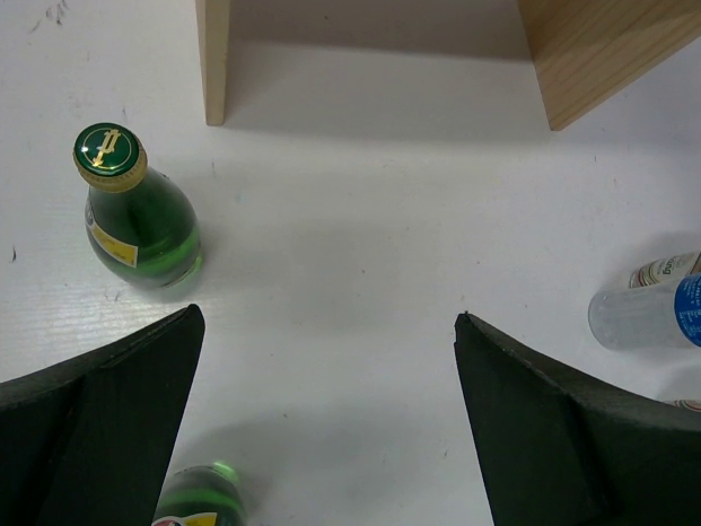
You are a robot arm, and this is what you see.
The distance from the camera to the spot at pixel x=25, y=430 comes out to 7 cm.
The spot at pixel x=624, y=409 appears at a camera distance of 7 cm.
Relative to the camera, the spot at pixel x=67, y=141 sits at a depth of 36 cm.
